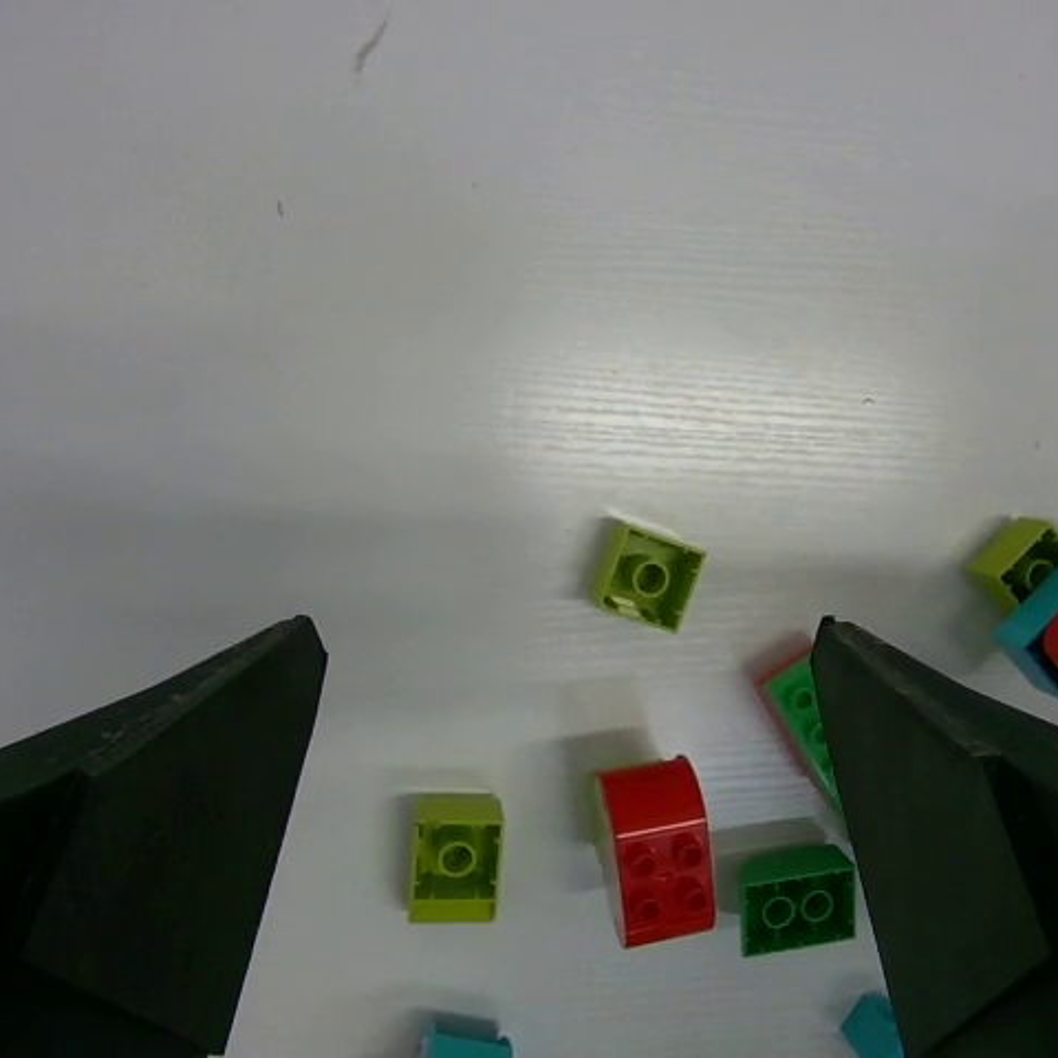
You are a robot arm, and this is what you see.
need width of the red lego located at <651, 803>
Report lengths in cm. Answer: About 3.2 centimeters.
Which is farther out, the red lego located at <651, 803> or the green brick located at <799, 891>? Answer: The green brick.
